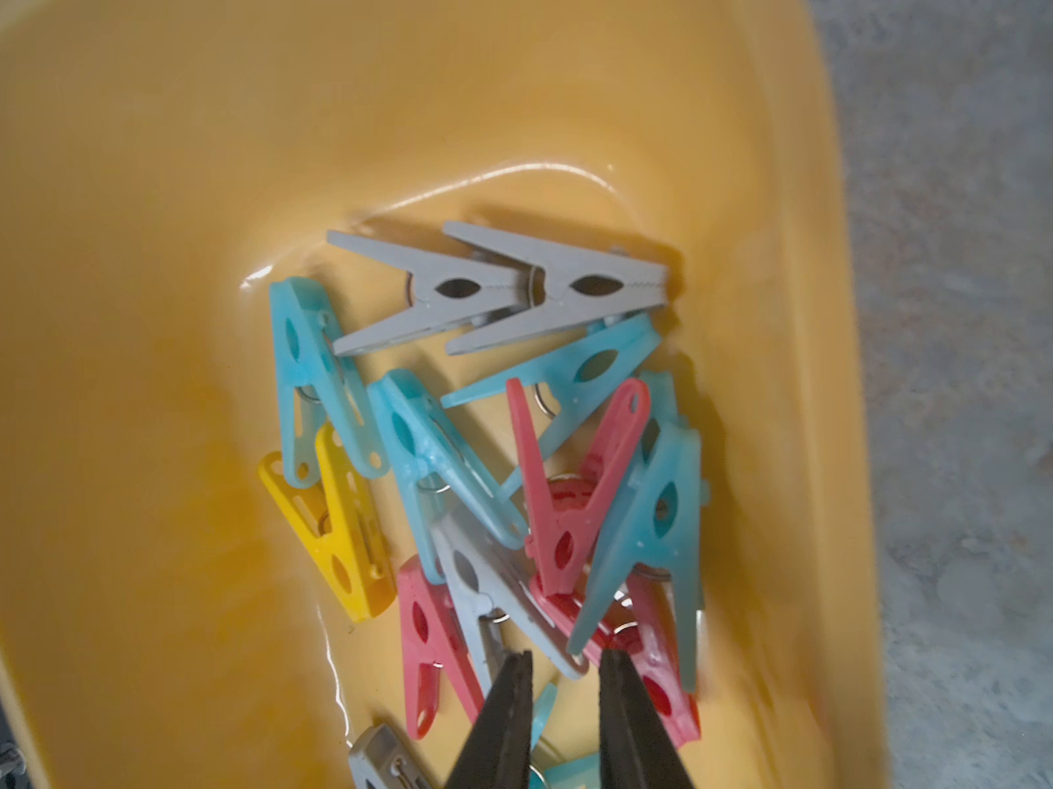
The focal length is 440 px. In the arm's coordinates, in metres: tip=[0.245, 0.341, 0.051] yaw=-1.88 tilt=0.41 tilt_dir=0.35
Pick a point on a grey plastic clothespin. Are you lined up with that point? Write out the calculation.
Grey plastic clothespin: pixel (493, 602)
Where the gripper would land: (576, 646)
Error right in the image ~ -0.026 m
Error up in the image ~ 0.001 m
Image right, in the arm's axes = (cos(yaw), sin(yaw)) = (cos(-1.88), sin(-1.88)) = (-0.304, -0.953)
Image up, in the arm's axes = (-sin(yaw), cos(yaw)) = (0.953, -0.304)
Move = error right * image right + error up * image up = -0.026 * (-0.304, -0.953) + 0.001 * (0.953, -0.304) = (0.009, 0.024) m
Goal = tip + move = (0.245, 0.341) + (0.009, 0.024) = (0.254, 0.365) m
Length of the move = sqrt(0.009**2 + 0.024**2) = 0.026 m
Lined up (within 0.02 m)? 0.026 >= 0.02, so no
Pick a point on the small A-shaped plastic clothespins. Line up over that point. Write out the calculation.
Small A-shaped plastic clothespins: pixel (568, 504)
Where the gripper would land: (576, 646)
Error right in the image ~ -0.004 m
Error up in the image ~ 0.030 m
Image right, in the arm's axes = (cos(yaw), sin(yaw)) = (cos(-1.88), sin(-1.88)) = (-0.304, -0.953)
Image up, in the arm's axes = (-sin(yaw), cos(yaw)) = (0.953, -0.304)
Move = error right * image right + error up * image up = -0.004 * (-0.304, -0.953) + 0.030 * (0.953, -0.304) = (0.030, -0.005) m
Goal = tip + move = (0.245, 0.341) + (0.030, -0.005) = (0.275, 0.336) m
Length of the move = sqrt(0.030**2 + (-0.005)**2) = 0.030 m
Lined up before moving (within 0.02 m)? 0.030 >= 0.02, so no
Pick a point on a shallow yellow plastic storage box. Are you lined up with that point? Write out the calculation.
Shallow yellow plastic storage box: pixel (157, 272)
Where the gripper would land: (576, 646)
Error right in the image ~ -0.111 m
Error up in the image ~ 0.081 m
Image right, in the arm's axes = (cos(yaw), sin(yaw)) = (cos(-1.88), sin(-1.88)) = (-0.304, -0.953)
Image up, in the arm's axes = (-sin(yaw), cos(yaw)) = (0.953, -0.304)
Move = error right * image right + error up * image up = -0.111 * (-0.304, -0.953) + 0.081 * (0.953, -0.304) = (0.111, 0.081) m
Goal = tip + move = (0.245, 0.341) + (0.111, 0.081) = (0.356, 0.422) m
Length of the move = sqrt(0.111**2 + 0.081**2) = 0.137 m
Lined up (within 0.02 m)? 0.137 >= 0.02, so no
